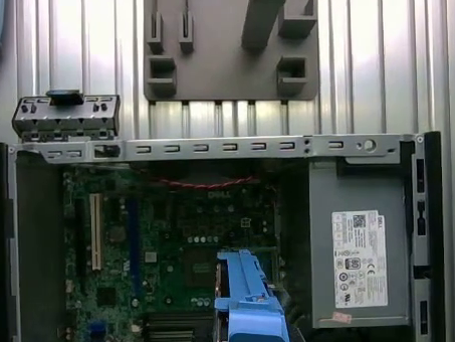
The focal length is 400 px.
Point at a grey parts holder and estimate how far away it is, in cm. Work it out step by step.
Pixel: (231, 6)
Edge pixels: (146, 21), (316, 21)
Span in the image = 316 - 146 = 170 px
Actual span ≈ 19.5 cm
Depth = focal length × actual span / span in the image = 400 × 19.5 / 170 = 45.9 cm
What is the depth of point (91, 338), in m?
0.451
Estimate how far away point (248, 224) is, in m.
0.451
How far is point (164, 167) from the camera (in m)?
0.320
